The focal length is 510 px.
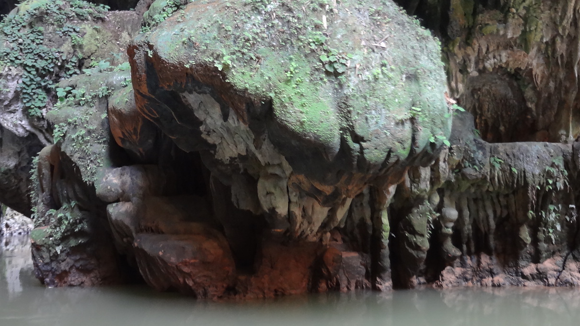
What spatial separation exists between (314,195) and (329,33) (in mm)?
1715

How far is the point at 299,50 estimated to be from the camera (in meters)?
4.83

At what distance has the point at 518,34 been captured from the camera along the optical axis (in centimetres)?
711

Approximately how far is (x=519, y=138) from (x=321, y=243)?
3987 mm

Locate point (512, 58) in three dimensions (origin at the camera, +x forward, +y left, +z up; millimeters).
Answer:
(7338, -3286, 1548)

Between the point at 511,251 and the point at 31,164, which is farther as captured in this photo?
the point at 31,164

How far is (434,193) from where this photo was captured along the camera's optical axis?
22.9ft

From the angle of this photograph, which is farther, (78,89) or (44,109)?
(44,109)

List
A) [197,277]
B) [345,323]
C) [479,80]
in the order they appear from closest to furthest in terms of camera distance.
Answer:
[345,323], [197,277], [479,80]

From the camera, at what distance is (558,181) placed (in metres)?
7.11

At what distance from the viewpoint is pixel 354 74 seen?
4.73 metres

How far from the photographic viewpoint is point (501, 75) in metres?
7.74

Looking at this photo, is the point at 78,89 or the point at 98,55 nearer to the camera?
the point at 78,89

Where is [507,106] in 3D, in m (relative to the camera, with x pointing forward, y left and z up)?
(8.16, -3.57, 0.93)

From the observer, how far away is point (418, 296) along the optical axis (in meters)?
6.53

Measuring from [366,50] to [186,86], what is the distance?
1.82m

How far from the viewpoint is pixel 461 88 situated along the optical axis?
735cm

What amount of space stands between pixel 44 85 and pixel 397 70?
24.8 feet

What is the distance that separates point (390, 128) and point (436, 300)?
9.07ft

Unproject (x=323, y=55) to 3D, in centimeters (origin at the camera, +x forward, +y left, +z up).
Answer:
(476, -31, 101)

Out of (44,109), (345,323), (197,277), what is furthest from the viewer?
(44,109)

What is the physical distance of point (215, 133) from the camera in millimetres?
5659

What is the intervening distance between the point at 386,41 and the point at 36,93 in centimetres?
748
